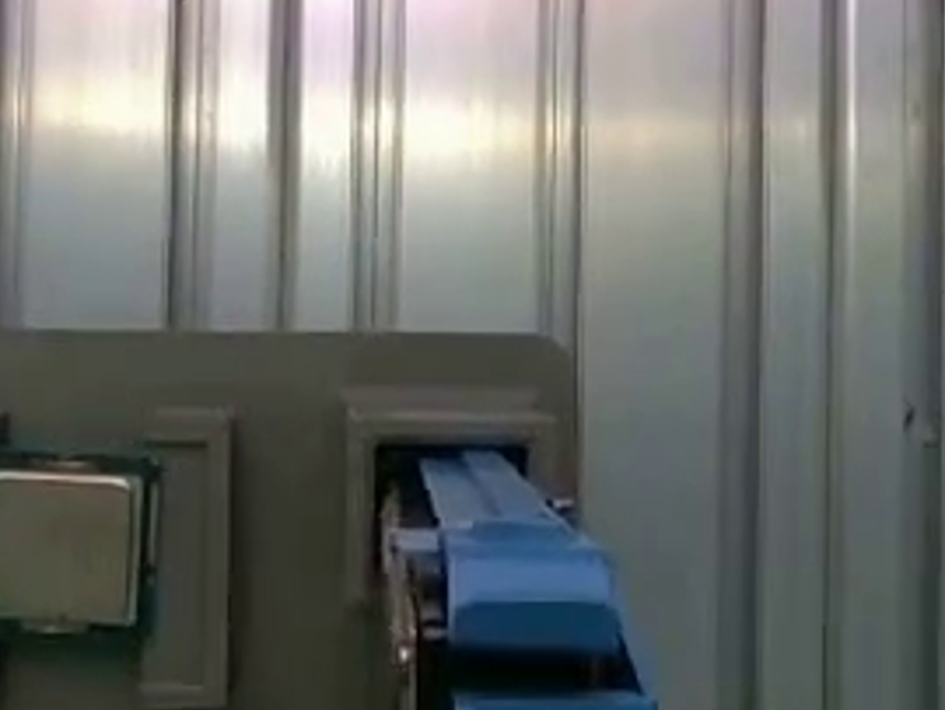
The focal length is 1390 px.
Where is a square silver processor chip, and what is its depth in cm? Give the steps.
Pixel: (61, 526)
Edges: (56, 630), (64, 466)
Size in the image = sqrt((64 - 56)^2 + (630 - 466)^2) = 164 px
True size: about 3.3 cm
Depth = focal length * true size / size in the image = 1390 * 3.3 / 164 = 28.0 cm
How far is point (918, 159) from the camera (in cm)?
30.5
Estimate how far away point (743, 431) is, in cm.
30.2
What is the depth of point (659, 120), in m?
0.303
